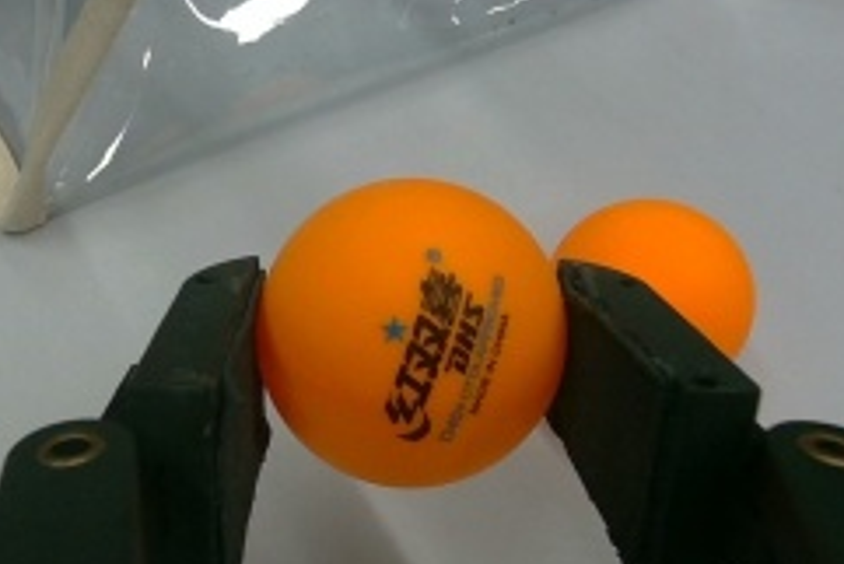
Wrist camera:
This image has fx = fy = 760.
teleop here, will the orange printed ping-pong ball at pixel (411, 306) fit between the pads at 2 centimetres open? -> nope
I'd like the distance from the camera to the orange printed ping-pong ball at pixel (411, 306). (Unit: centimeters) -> 6.6 centimetres
